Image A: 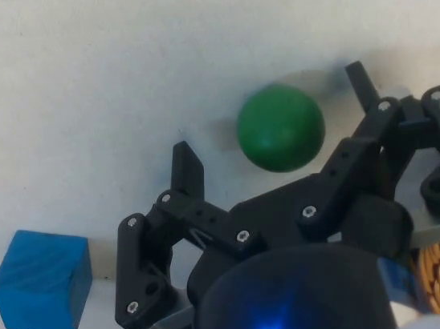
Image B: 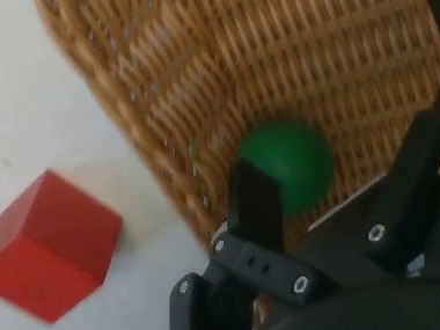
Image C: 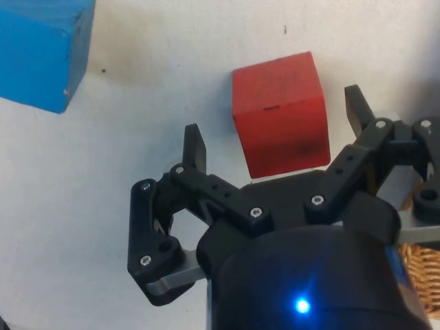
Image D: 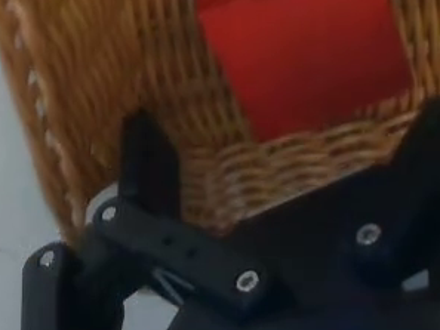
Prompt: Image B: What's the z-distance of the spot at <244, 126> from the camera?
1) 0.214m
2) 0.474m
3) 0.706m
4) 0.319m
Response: 4) 0.319m

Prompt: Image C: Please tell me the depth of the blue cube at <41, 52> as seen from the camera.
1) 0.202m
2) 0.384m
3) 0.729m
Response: 1) 0.202m

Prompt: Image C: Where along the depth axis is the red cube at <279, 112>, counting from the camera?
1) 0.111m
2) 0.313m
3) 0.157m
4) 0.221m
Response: 4) 0.221m

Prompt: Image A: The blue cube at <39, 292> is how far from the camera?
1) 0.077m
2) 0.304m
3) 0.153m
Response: 2) 0.304m

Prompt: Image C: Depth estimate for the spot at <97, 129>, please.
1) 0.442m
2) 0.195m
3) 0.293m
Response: 3) 0.293m

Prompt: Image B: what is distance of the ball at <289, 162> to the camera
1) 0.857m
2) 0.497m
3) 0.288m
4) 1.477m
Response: 3) 0.288m

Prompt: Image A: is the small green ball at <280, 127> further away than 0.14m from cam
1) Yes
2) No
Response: 1) Yes

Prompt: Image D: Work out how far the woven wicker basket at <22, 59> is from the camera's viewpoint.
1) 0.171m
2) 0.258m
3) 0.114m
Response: 2) 0.258m

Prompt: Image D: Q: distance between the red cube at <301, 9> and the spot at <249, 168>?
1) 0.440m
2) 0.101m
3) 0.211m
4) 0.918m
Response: 2) 0.101m

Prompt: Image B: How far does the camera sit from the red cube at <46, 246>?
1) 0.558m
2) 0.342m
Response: 2) 0.342m

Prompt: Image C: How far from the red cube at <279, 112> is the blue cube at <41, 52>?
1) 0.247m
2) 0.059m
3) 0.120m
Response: 3) 0.120m

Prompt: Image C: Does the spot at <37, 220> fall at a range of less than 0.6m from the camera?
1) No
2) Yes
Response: 2) Yes

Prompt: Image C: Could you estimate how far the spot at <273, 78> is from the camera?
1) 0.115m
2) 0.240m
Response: 2) 0.240m

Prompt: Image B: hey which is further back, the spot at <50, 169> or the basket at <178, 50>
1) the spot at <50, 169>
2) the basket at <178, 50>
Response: 1) the spot at <50, 169>

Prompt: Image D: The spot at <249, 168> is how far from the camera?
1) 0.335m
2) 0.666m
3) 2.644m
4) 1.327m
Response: 1) 0.335m

